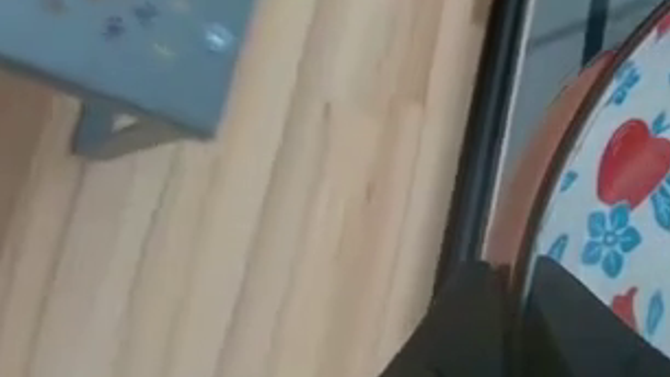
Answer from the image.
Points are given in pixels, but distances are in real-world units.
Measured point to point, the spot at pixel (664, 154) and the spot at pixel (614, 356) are 0.083 metres apart.
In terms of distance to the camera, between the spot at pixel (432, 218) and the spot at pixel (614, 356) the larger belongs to the spot at pixel (432, 218).
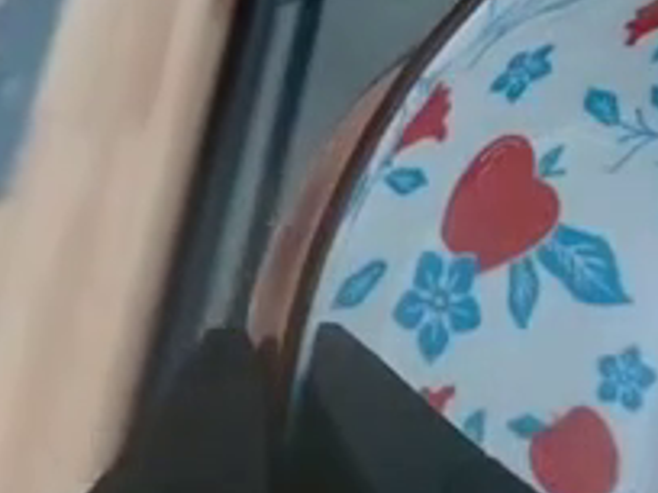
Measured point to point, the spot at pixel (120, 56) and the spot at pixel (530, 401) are 0.413 metres apart.
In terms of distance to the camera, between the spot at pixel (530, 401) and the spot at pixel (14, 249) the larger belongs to the spot at pixel (14, 249).
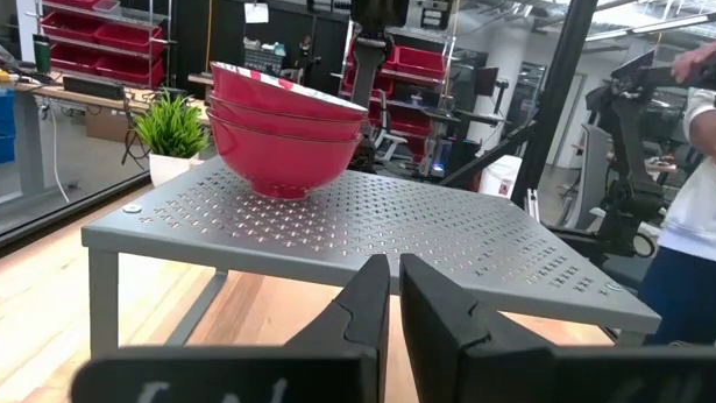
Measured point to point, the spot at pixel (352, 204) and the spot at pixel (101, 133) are 4.139 metres apart.
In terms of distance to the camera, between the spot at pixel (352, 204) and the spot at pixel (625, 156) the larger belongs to the spot at pixel (625, 156).
